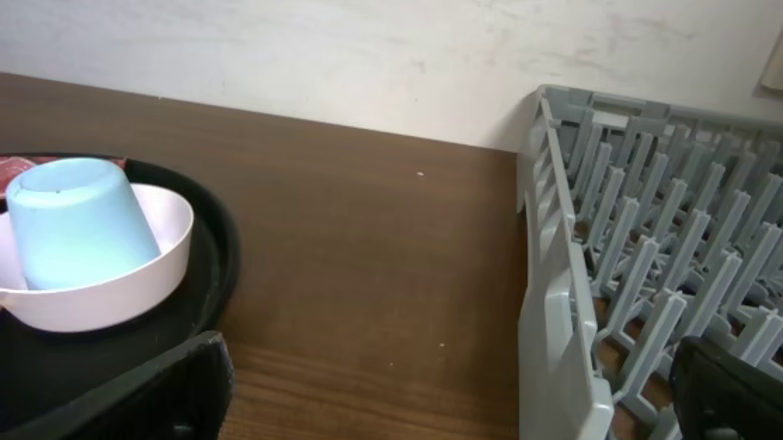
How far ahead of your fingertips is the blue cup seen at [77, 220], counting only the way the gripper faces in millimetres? 150
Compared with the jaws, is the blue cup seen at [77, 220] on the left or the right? left
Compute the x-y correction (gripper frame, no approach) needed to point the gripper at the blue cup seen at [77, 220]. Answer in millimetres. left: 207 / down: 49
